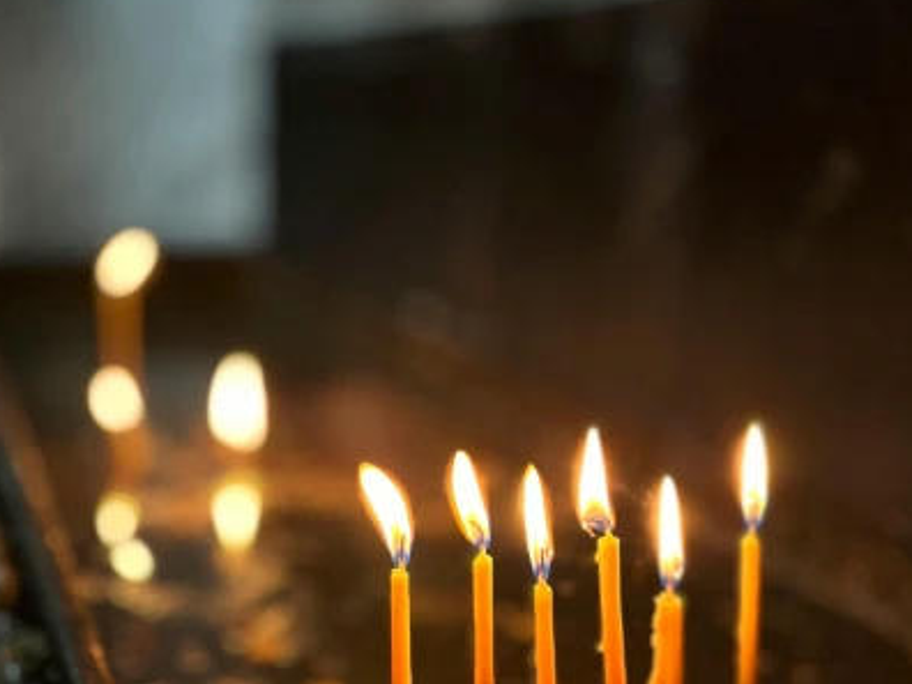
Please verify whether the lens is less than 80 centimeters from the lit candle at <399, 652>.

Yes.

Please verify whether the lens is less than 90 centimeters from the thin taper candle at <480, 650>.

Yes.

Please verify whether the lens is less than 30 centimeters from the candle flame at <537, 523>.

No.

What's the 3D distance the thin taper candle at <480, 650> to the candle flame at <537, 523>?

0.044 meters.

